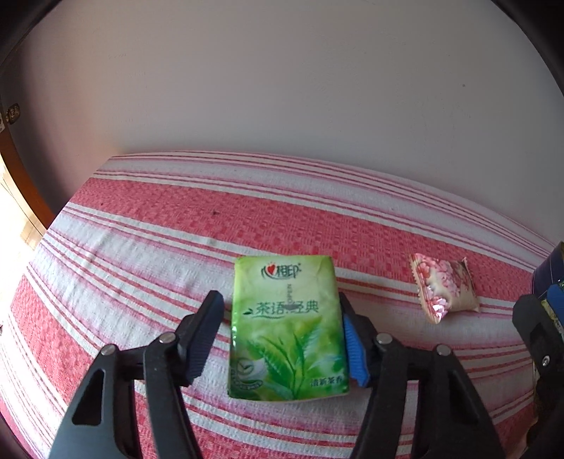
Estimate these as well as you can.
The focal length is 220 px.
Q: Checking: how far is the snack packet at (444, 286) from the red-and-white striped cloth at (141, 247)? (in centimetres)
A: About 21.7 cm
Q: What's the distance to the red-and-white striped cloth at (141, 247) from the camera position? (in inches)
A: About 5.6 in
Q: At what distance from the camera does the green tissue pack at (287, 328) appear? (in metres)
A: About 0.090 m
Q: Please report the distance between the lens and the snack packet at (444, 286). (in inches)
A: About 4.2 in
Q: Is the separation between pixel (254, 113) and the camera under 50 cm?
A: Yes
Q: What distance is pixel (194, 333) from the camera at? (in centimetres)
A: About 7.8 cm
